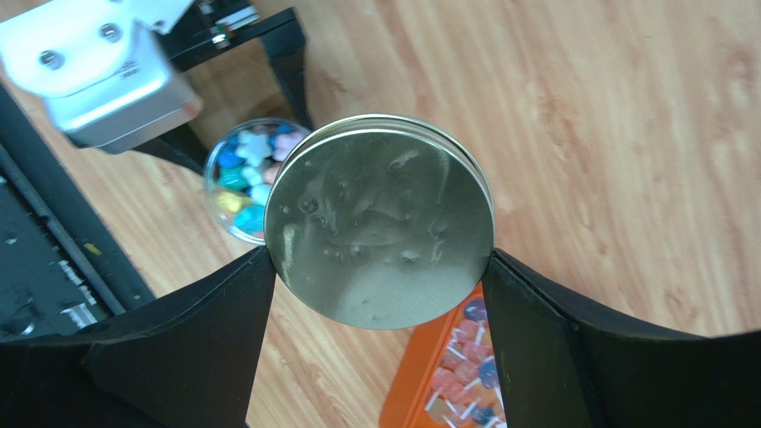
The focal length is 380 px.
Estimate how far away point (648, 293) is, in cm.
38.6
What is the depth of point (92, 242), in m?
0.302
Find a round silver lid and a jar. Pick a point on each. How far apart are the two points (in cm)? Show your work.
Round silver lid: pixel (380, 220), depth: about 13.2 cm
Jar: pixel (241, 182), depth: about 26.3 cm
Gap across the image: about 9.7 cm
Depth gap = 26.3 - 13.2 = 13.1 cm
Straight-line distance = sqrt(gap across the image^2 + depth gap^2) = sqrt(9.7^2 + 13.1^2) = 16.3 cm
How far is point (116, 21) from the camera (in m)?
0.139
